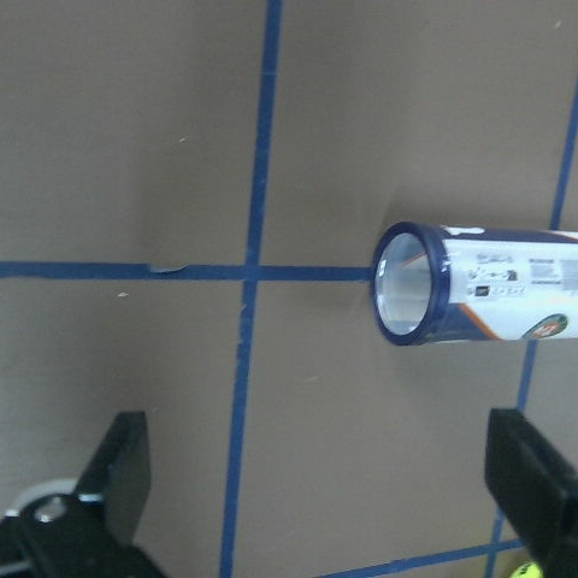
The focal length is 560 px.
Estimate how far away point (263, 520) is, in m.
0.401
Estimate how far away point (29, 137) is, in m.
0.303
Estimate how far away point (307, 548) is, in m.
0.419
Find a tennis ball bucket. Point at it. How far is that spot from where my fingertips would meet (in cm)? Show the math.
Where the fingertips would meet: pixel (316, 423), depth ≈ 15.9 cm
Tennis ball bucket: pixel (449, 283), depth ≈ 32.0 cm
Ahead = object depth - fingertip depth = 32.0 - 15.9 = 16.1 cm
Right of the fingertips ≈ 8.7 cm
Down from the fingertips ≈ -4.1 cm
Total distance = sqrt(ahead^2 + right^2 + down^2) = sqrt(16.1^2 + 8.7^2 + (-4.1)^2) = 18.8 cm
